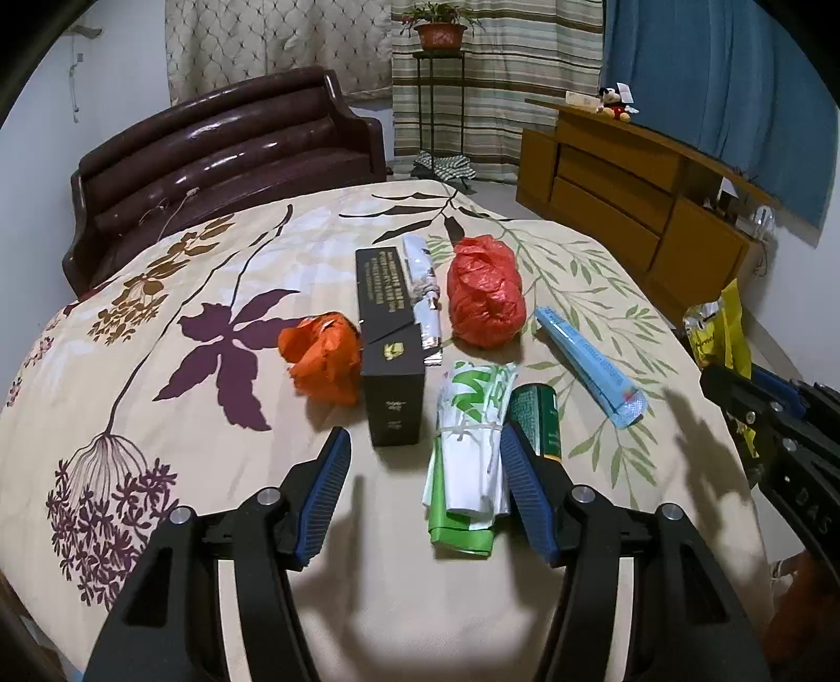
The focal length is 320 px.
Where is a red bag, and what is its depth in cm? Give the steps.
Location: (482, 283)
Opposite edges: (448, 296), (521, 286)
Span in the image = sqrt((521 - 448)**2 + (296 - 286)**2) = 74 px
True span ~ 4.2 cm
Distance from the camera = focal length * true span / span in the image = 320 * 4.2 / 74 = 18.2 cm
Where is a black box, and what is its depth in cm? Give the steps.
Location: (392, 351)
Opposite edges: (363, 347), (421, 344)
Span in the image = sqrt((421 - 363)**2 + (347 - 344)**2) = 58 px
True span ~ 2.1 cm
Distance from the camera = focal length * true span / span in the image = 320 * 2.1 / 58 = 11.6 cm
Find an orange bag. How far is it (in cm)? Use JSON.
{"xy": [325, 347], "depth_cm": 13.6}
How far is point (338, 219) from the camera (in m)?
0.342
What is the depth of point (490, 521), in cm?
10.9
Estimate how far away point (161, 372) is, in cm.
17.4
